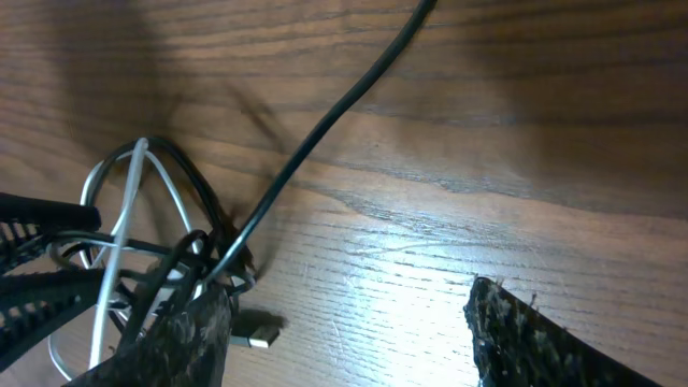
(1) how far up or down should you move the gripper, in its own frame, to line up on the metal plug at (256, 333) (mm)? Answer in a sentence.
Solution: The TCP, moving up or down in the gripper frame to center on the metal plug at (256, 333), needs to go 80 mm down.
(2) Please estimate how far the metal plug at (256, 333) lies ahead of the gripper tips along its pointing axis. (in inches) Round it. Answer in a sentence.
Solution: The forward offset of the metal plug at (256, 333) from the gripper's fingertips along the approach axis is 3 in.
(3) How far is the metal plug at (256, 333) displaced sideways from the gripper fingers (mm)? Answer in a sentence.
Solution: Measured left/right from the fingertips, the metal plug at (256, 333) sits 47 mm to the left.
